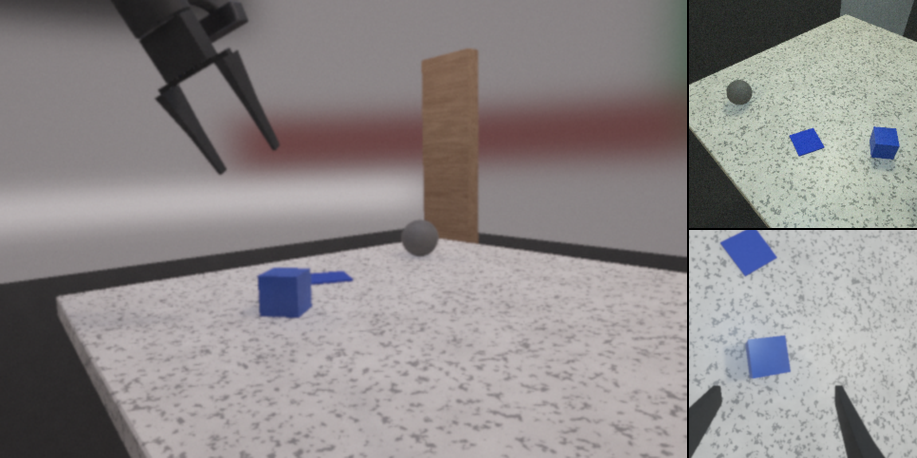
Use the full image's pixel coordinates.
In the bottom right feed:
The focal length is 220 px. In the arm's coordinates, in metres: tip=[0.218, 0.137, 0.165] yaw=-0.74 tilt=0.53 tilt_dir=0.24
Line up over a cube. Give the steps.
Cube: pixel (768, 356)
Where the gripper would land: (751, 382)
Gap right in the image ≈ 0.014 m
Gap up in the image ≈ 0.035 m
Image right, in the arm's axes = (cos(yaw), sin(yaw)) = (cos(-0.74), sin(-0.74)) = (0.738, -0.674)
Image up, in the arm's axes = (-sin(yaw), cos(yaw)) = (0.674, 0.738)
Move = gap right × image right + gap up × image up = 0.014 × (0.738, -0.674) + 0.035 × (0.674, 0.738) = (0.034, 0.016) m
Goal = tip + move = (0.218, 0.137) + (0.034, 0.016) = (0.252, 0.153) m
Distance to move = √(0.034² + 0.016²) = 0.038 m
Lined up already (within 0.02 m)? 0.038 ≥ 0.02, so no
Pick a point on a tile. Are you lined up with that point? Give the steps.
Tile: pixel (748, 251)
Where the gripper would land: (751, 382)
Gap right in the image ≈ -0.013 m
Gap up in the image ≈ 0.207 m
Image right, in the arm's axes = (cos(yaw), sin(yaw)) = (cos(-0.74), sin(-0.74)) = (0.738, -0.674)
Image up, in the arm's axes = (-sin(yaw), cos(yaw)) = (0.674, 0.738)
Move = gap right × image right + gap up × image up = -0.013 × (0.738, -0.674) + 0.207 × (0.674, 0.738) = (0.130, 0.162) m
Goal = tip + move = (0.218, 0.137) + (0.130, 0.162) = (0.348, 0.299) m
Distance to move = √(0.130² + 0.162²) = 0.208 m
Lined up (within 0.02 m)? 0.208 ≥ 0.02, so no
